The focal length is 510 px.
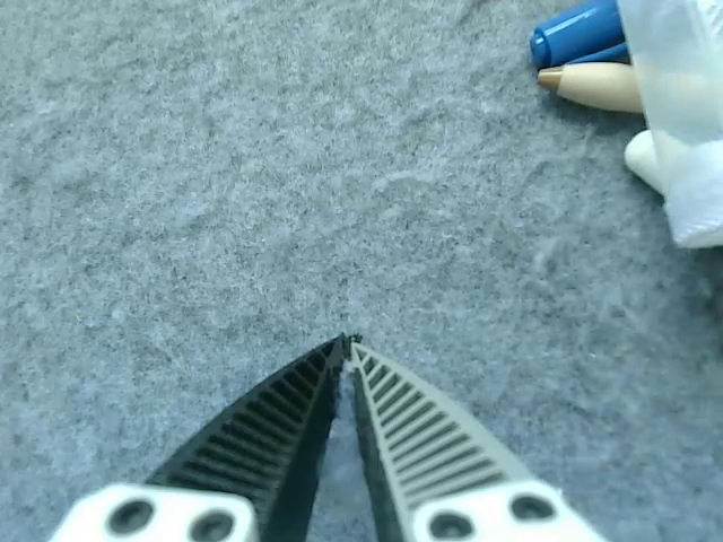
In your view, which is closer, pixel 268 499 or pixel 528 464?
pixel 268 499

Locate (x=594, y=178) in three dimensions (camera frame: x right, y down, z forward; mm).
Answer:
(60, -24, 132)

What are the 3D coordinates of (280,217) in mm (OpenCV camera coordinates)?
(-24, -16, 151)

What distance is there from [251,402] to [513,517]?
0.055 meters

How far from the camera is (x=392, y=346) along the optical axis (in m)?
0.139

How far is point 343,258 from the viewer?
0.477 ft

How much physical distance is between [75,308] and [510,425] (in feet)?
0.447

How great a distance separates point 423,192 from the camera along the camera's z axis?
14.2 cm

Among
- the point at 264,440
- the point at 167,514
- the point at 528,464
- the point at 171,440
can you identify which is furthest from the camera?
the point at 171,440

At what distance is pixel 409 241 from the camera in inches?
5.57

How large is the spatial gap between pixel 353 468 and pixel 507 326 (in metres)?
0.056

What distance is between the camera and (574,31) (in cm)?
13.0

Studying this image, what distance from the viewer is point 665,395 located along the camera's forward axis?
0.401ft

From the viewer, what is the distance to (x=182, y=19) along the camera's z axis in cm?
16.9

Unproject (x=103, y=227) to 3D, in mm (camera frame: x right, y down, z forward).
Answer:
(-83, -14, 165)

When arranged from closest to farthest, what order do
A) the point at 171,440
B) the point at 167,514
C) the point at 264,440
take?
the point at 167,514 < the point at 264,440 < the point at 171,440

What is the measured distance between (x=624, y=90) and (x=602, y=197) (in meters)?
0.026

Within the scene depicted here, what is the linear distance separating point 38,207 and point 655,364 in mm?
191

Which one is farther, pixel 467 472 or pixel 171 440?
pixel 171 440

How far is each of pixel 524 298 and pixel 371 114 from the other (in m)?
0.068

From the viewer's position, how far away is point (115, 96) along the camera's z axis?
0.562 feet

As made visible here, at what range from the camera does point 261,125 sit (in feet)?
0.515
